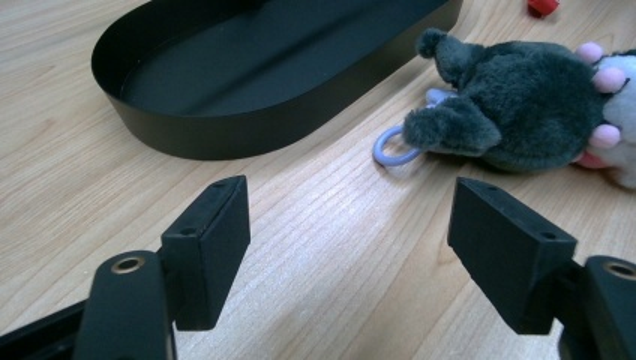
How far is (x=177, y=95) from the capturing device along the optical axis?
0.205m

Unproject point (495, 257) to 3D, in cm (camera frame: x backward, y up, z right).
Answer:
(-7.7, -1.8, 4.2)

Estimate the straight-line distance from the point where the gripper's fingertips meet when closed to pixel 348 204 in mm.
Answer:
42

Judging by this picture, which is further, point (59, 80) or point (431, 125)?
point (59, 80)

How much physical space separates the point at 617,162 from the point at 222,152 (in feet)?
0.619

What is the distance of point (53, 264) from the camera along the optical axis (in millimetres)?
139

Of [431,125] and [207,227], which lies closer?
[207,227]

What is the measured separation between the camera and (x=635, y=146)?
13.9 cm

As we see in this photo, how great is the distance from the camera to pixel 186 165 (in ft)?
0.564

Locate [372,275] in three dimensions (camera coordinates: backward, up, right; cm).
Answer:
(-13.4, -3.9, 2.2)

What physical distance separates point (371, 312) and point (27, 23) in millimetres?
353

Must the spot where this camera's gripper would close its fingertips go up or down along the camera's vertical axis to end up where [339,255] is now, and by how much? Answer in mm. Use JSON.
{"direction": "down", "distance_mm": 25}

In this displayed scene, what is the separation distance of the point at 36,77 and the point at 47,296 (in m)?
0.174

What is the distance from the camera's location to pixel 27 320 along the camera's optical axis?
12.5 cm

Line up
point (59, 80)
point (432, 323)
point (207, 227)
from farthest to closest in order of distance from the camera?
point (59, 80) → point (432, 323) → point (207, 227)

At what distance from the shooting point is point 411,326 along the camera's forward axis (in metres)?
0.122

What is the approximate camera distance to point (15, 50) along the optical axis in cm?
24.6

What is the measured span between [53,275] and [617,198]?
257 millimetres

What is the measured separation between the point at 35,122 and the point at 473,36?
302 mm

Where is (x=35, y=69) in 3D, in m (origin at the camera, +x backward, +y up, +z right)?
(-0.229, 0.079, -0.201)

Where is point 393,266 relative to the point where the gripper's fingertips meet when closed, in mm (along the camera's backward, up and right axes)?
(-23, -29, 22)

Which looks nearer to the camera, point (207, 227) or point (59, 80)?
point (207, 227)

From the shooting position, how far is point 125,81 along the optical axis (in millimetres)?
213

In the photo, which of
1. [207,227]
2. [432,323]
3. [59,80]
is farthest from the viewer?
[59,80]

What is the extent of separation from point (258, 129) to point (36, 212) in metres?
0.114

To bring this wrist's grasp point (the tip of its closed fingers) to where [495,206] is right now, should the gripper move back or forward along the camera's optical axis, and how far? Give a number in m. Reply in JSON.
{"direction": "back", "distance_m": 0.036}

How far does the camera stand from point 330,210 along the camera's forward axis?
0.504ft
